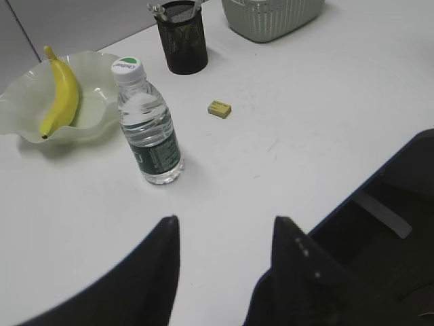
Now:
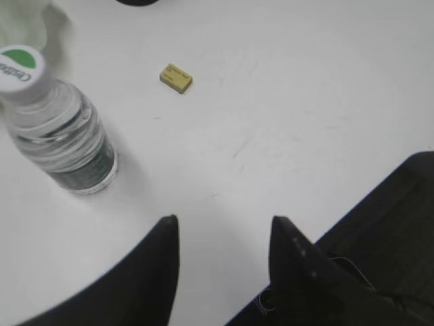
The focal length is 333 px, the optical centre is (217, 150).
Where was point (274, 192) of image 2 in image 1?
[305, 170]
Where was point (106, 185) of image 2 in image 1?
[176, 177]
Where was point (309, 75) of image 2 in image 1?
[320, 93]
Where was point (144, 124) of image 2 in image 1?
[200, 139]
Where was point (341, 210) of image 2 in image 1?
[364, 177]
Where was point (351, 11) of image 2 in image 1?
[347, 51]
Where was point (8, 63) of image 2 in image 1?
[123, 63]
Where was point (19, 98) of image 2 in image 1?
[128, 78]
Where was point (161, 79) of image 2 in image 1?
[208, 110]
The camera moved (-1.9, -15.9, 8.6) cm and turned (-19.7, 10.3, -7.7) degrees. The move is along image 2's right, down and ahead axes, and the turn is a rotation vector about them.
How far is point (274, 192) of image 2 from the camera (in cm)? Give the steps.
Match in image 1: (305, 170)
Lens distortion: small
Without the rotation = (305, 170) rotated by (19.7, -10.3, 7.7) degrees = (249, 62)
Shift in y = 62 - 192 = -130 px
Pixels from centre = 62 - 150 = -88 px
Depth = (focal length * move down - pixels from centre * move ahead) / shift = (333 * (-15.9) - (-88) * 8.6) / (-130) = (-5294.7 - (-756.8)) / (-130) = -4537.9 / (-130) = 34.9 cm
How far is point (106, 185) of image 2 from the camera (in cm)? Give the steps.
Match in image 1: (176, 177)
Lens distortion: small
Without the rotation = (176, 177) rotated by (19.7, -10.3, 7.7) degrees = (115, 48)
Shift in y = 48 - 185 = -137 px
Pixels from centre = 48 - 150 = -102 px
Depth = (focal length * move down - pixels from centre * move ahead) / shift = (333 * (-15.9) - (-102) * 8.6) / (-137) = (-5294.7 - (-877.2)) / (-137) = -4417.5 / (-137) = 32.2 cm
